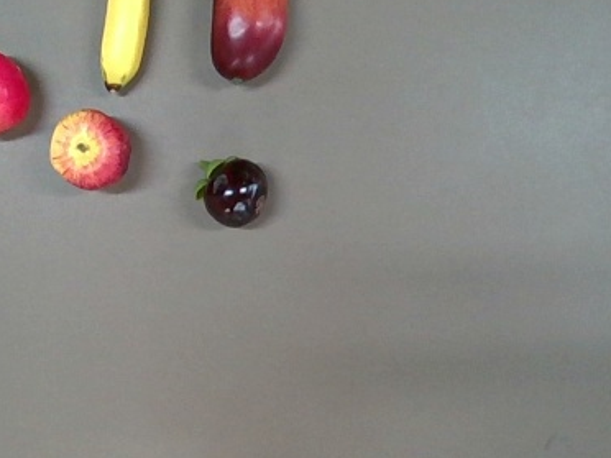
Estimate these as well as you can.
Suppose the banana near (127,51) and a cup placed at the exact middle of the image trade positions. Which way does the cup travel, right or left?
Left.
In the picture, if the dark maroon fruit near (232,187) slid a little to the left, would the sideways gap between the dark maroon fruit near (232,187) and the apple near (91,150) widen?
No.
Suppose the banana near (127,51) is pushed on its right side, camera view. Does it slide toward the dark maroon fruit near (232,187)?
No.
